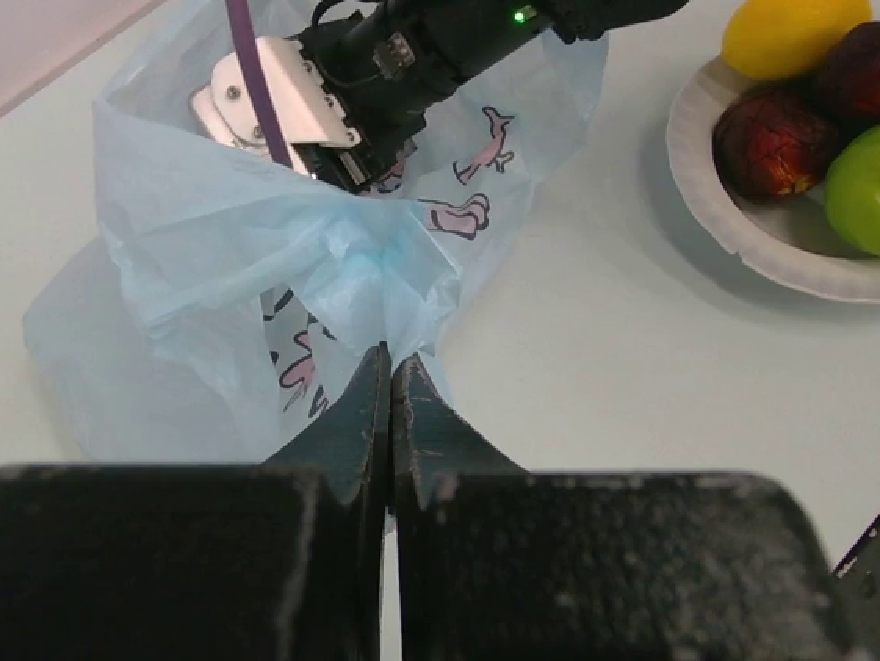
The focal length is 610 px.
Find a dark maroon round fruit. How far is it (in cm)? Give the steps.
Position in the image: (777, 148)
Edges: (730, 106), (813, 185)
Apparent size = √((813 − 730)² + (185 − 106)²) = 115 px
Actual size ≈ 7.1 cm
Distance = focal length × actual size ÷ apparent size = 610 × 7.1 ÷ 115 = 37.7 cm
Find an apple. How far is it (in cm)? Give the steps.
Position in the image: (860, 176)
Edges: (859, 137), (859, 248)
Apparent size = 248 − 137 = 111 px
Actual size ≈ 6.5 cm
Distance = focal length × actual size ÷ apparent size = 610 × 6.5 ÷ 111 = 35.7 cm
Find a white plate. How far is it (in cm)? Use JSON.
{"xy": [788, 242], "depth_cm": 39.1}
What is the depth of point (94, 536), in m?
0.03
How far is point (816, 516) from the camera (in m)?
0.34
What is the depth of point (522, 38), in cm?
28.4
